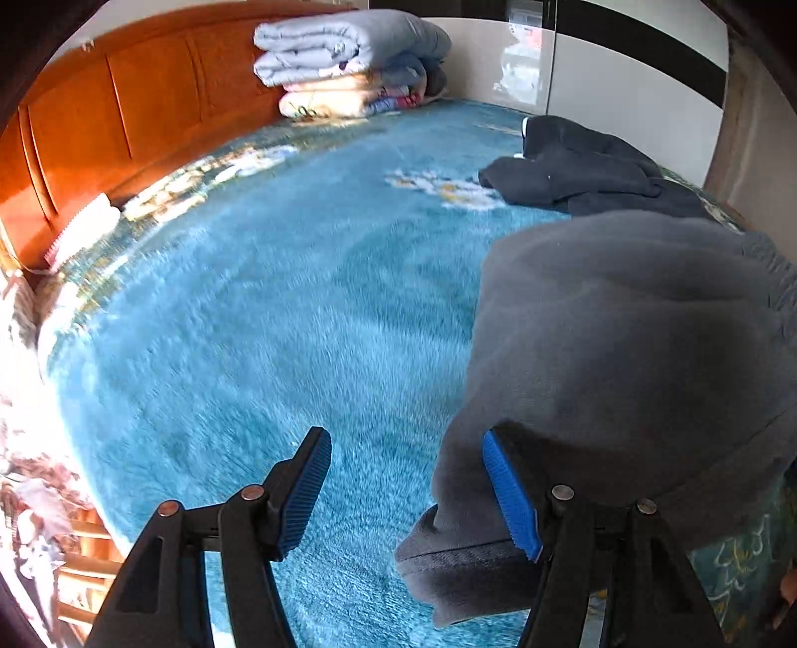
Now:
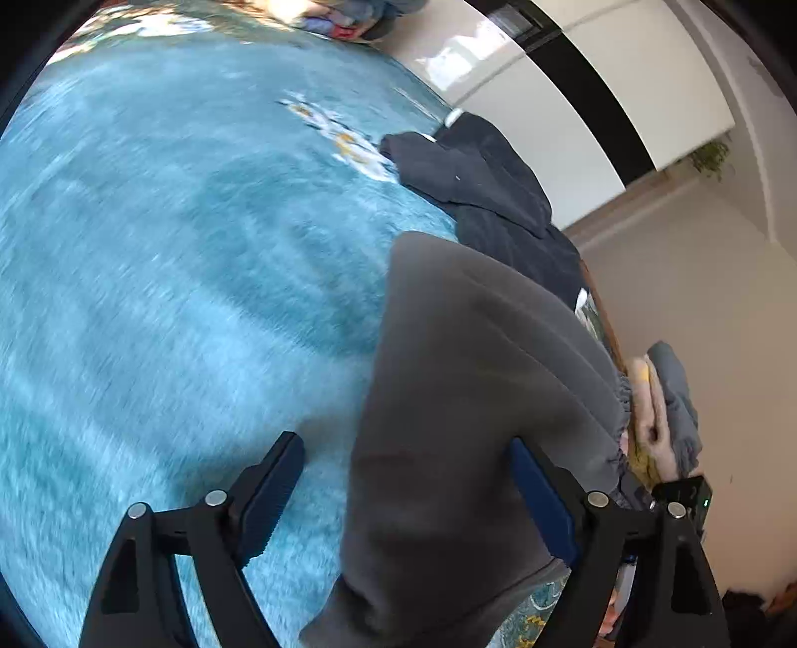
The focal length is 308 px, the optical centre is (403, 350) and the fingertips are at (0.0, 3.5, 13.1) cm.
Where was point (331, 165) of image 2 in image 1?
[441, 214]
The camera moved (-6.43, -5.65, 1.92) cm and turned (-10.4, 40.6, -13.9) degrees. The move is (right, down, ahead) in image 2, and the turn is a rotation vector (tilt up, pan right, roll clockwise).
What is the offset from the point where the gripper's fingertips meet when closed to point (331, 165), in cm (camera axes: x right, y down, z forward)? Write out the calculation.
Same point in image 1: (441, 214)
Lens distortion: too large to triangulate
Estimated depth ≈ 26.3 cm
Right of the camera ≈ -7.3 cm
Down from the camera ≈ -18.5 cm
Offset = (right, down, depth) - fingertips = (-7.3, -18.5, 26.3) - (0.0, 3.5, 13.1) = (-7.3, -22.0, 13.2) cm
Between the fingers? no
